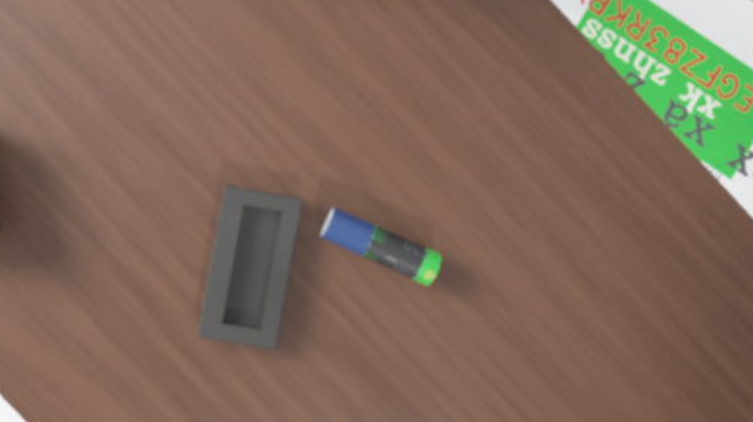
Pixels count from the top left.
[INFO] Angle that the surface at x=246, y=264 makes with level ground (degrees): 0 deg
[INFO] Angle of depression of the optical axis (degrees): 81 deg
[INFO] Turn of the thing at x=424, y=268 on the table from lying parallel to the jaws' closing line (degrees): 24 deg
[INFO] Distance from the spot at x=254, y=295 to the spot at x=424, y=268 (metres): 0.07 m
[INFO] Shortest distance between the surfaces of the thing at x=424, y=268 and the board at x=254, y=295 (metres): 0.01 m
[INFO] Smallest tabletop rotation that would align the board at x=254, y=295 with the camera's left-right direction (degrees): 80 deg
